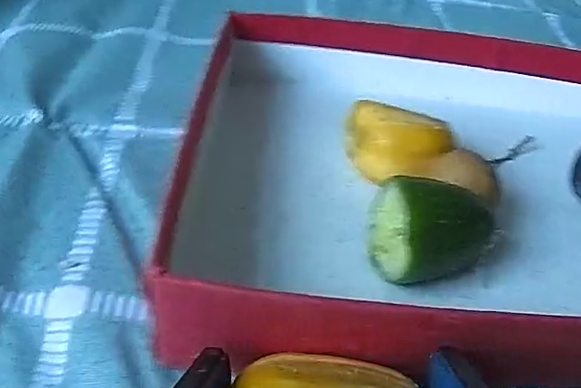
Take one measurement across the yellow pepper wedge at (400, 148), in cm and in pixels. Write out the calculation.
Real size ≈ 3.5 cm
Endpoints: (345, 133), (433, 158)
Size in pixels = √((433 − 345)² + (158 − 133)²) = 91 px
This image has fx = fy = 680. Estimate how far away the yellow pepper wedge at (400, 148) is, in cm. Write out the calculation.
Distance from the camera = focal length × real size / size in pixels = 680 × 3.5 / 91 = 26.2 cm
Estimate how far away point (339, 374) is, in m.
0.137
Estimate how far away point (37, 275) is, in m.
0.197
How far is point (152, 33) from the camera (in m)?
0.362
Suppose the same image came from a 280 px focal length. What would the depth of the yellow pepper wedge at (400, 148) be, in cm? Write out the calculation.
Distance from the camera = focal length × real size / size in pixels = 280 × 3.5 / 91 = 10.8 cm
